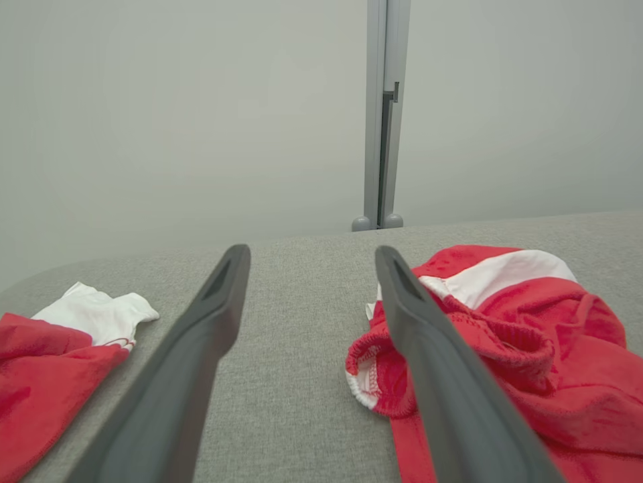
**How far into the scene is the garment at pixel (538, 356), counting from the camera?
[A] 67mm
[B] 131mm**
[B] 131mm

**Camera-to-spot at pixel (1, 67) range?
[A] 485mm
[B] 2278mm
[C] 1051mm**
[A] 485mm

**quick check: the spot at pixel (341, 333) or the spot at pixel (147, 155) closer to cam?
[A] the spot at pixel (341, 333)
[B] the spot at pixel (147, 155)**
[A] the spot at pixel (341, 333)

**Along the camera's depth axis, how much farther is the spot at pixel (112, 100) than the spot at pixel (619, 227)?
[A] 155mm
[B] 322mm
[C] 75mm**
[A] 155mm

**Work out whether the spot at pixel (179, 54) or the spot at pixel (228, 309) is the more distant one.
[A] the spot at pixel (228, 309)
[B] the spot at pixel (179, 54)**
[B] the spot at pixel (179, 54)

